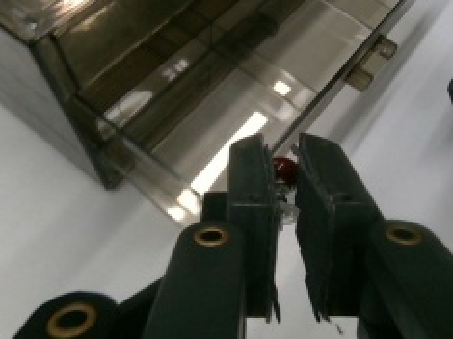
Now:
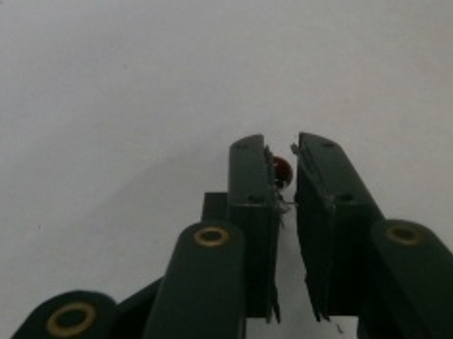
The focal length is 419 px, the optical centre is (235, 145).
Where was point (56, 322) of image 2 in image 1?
on the gripper
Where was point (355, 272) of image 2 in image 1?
on the gripper
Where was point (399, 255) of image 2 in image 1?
on the gripper
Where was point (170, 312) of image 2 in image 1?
on the gripper
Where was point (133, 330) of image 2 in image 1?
on the gripper
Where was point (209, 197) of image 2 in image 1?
on the gripper
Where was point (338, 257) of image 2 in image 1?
on the gripper
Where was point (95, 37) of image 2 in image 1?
out of view
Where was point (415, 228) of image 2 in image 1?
on the gripper
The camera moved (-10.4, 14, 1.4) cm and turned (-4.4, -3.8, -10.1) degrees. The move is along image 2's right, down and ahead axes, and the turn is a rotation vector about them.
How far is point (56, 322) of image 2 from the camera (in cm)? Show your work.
Same point in image 1: it moves with the camera, so can't triangulate
Depth by eye ≈ 5.7 cm
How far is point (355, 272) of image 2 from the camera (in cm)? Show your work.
Same point in image 1: it moves with the camera, so can't triangulate
Depth by eye ≈ 7.7 cm
